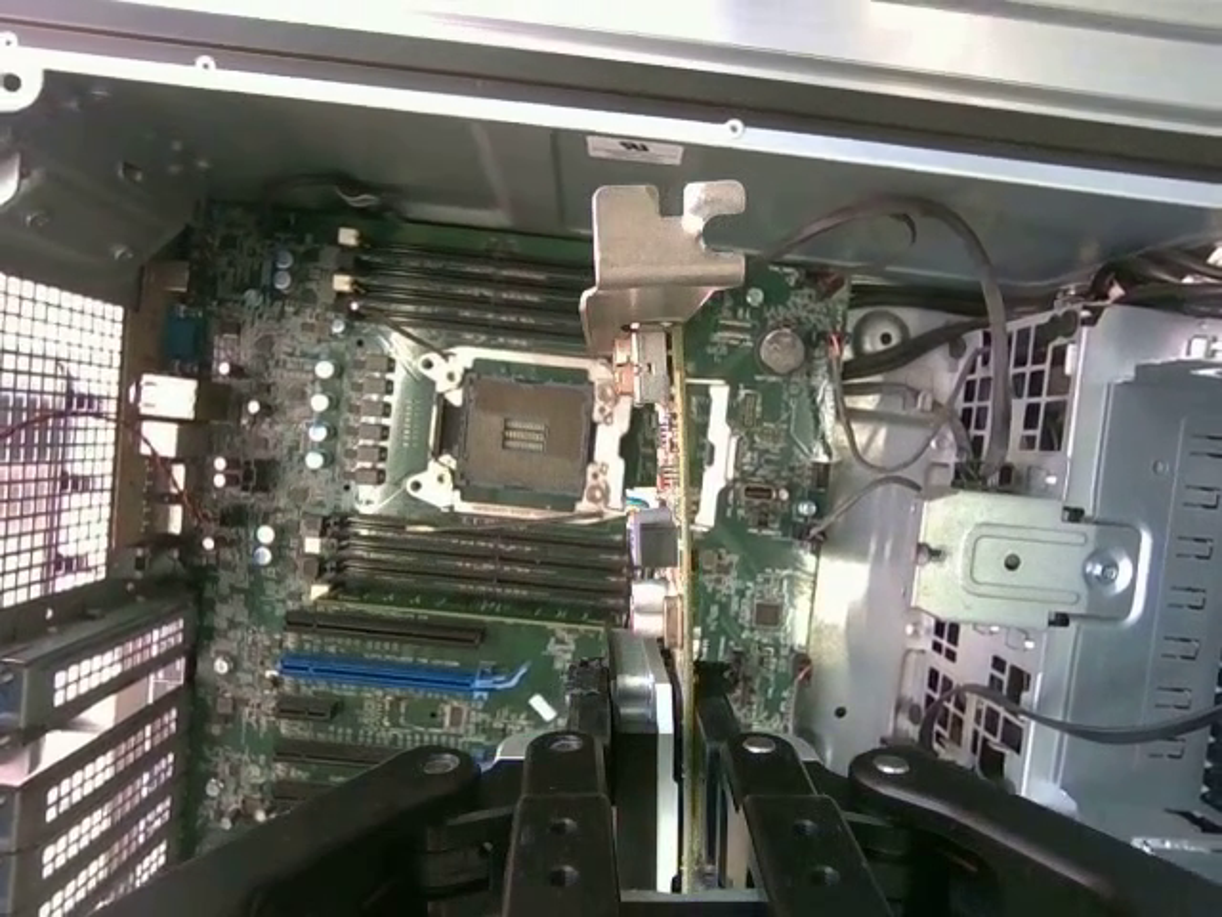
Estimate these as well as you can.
object width the silver bracket at (1003,562): 47mm
distance from camera to the motherboard at (430,486): 343mm
object length the silver bracket at (1003,562): 85mm
viewer distance to the silver bracket at (1003,562): 274mm
